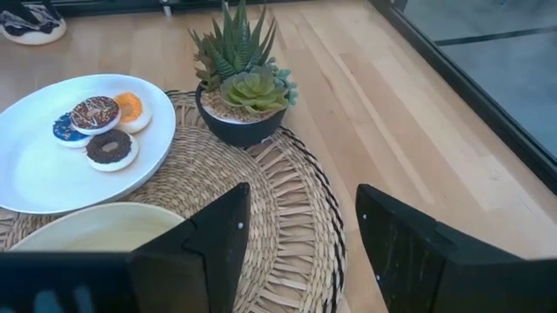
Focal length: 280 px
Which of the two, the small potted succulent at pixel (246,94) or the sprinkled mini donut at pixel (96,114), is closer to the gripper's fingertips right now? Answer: small potted succulent
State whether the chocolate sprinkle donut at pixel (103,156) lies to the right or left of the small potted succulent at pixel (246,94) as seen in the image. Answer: left
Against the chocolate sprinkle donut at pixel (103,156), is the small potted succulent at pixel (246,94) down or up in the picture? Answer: up
